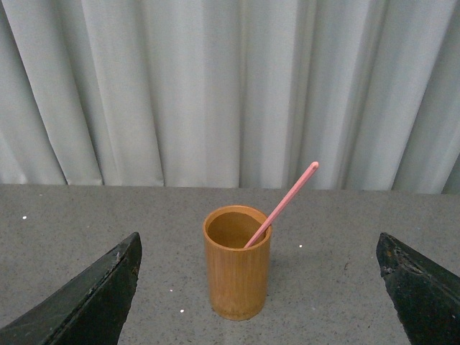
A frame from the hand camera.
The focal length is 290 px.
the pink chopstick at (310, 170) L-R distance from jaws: right 7.6 cm
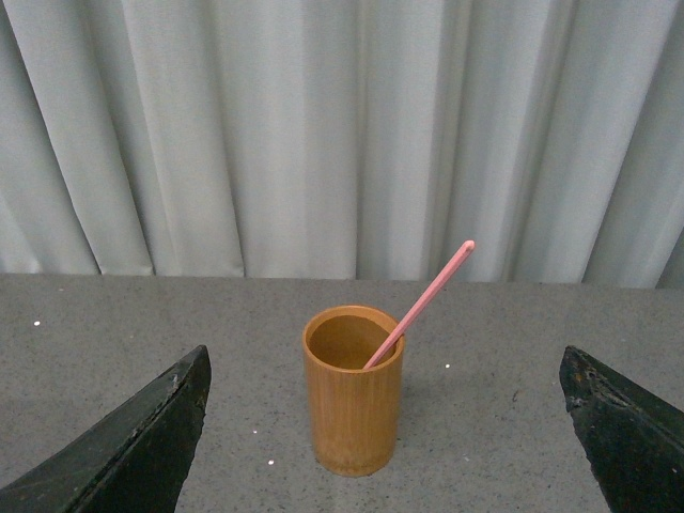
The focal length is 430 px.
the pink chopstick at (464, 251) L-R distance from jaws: right 7.7 cm
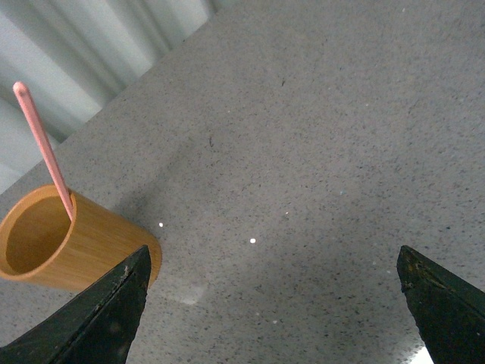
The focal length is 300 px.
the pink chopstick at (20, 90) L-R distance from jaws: left 14.4 cm
